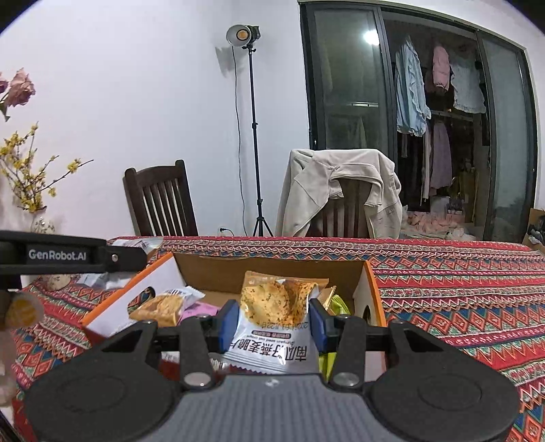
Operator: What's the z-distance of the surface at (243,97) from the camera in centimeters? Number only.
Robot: 158.1
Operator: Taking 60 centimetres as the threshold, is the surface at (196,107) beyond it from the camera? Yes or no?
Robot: Yes
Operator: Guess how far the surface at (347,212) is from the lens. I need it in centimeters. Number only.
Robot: 115.0
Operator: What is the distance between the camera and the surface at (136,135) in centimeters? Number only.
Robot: 83.8
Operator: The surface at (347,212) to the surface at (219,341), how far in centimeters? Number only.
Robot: 113.6
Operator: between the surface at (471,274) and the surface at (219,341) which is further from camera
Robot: surface at (471,274)
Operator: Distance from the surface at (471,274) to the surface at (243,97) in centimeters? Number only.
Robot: 174.4
